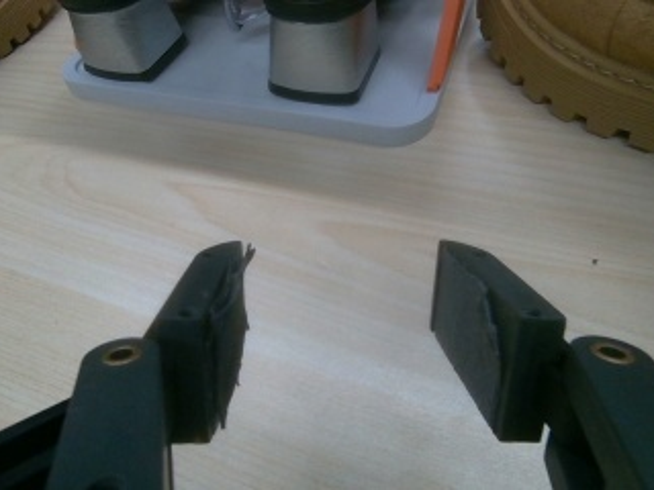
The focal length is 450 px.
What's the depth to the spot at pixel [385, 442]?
14 cm.

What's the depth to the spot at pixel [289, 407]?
15 cm.

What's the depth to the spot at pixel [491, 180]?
20 cm.

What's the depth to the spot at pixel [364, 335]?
17 cm.

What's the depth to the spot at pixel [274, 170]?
22 cm.

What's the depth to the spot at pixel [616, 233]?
18 cm.

